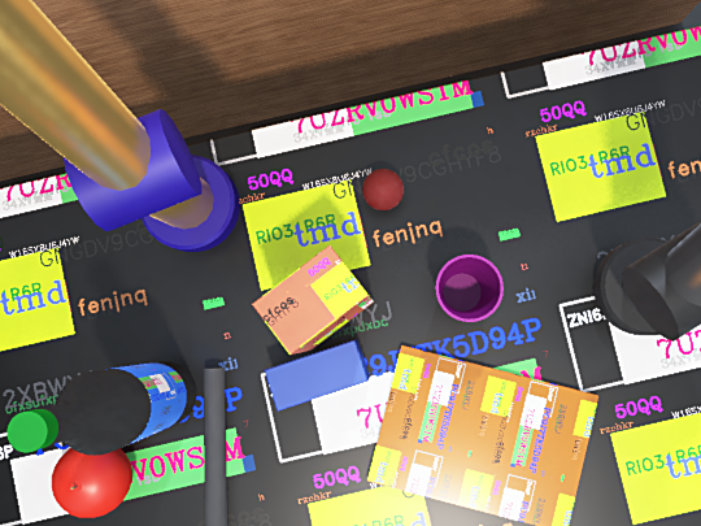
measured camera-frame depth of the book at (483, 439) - 30.5 inches
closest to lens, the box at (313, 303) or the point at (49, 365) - the box at (313, 303)
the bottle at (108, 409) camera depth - 23.6 inches
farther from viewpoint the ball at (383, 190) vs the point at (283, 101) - the point at (283, 101)
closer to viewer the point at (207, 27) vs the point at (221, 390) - the point at (221, 390)
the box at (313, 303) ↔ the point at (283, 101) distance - 32.7 inches
